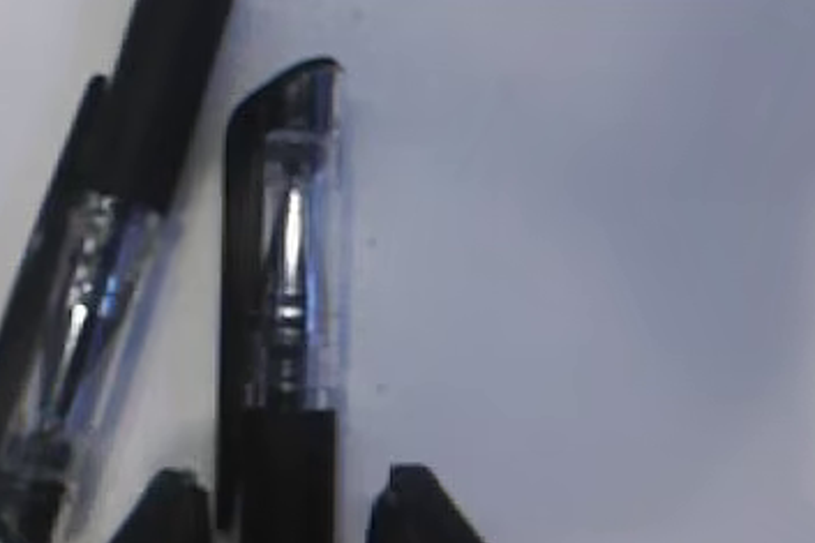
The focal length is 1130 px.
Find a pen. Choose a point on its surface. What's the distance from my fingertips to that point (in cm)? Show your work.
Where the fingertips would meet: at (284, 500), depth ≈ 12.1 cm
Pen: at (282, 151), depth ≈ 12.0 cm
Ahead = object depth - fingertip depth = 12.0 - 12.1 = -0.1 cm
Right of the fingertips ≈ 0.0 cm
Down from the fingertips ≈ -3.7 cm
Distance = √(ahead² + right² + down²) = √((-0.1)² + 0.0² + (-3.7)²) = 3.7 cm
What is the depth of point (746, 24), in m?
0.140
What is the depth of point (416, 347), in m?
0.129
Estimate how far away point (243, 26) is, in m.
0.130
